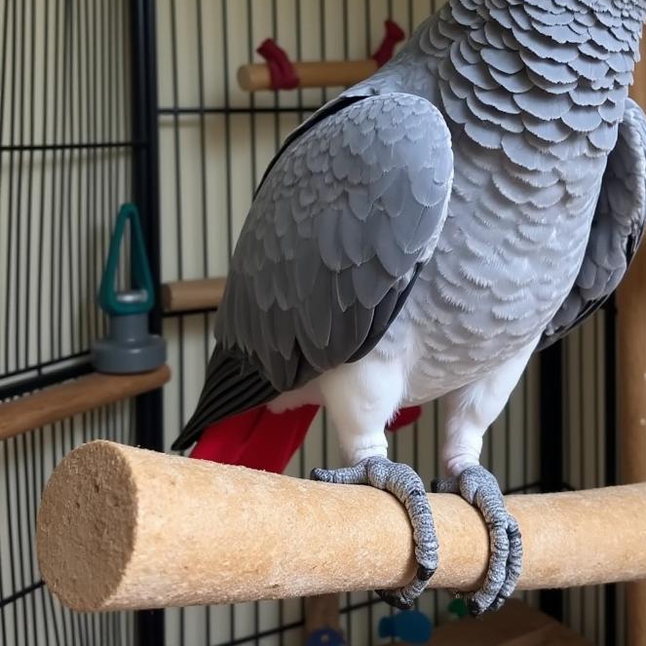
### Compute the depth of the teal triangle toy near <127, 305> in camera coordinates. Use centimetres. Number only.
66.9

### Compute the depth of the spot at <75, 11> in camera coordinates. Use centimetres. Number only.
69.6

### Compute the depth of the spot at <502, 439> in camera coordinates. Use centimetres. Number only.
89.4

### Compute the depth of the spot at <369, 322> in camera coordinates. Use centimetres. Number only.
43.9

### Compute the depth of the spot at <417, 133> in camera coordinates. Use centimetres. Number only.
42.7

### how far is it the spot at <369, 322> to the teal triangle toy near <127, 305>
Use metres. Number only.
0.266

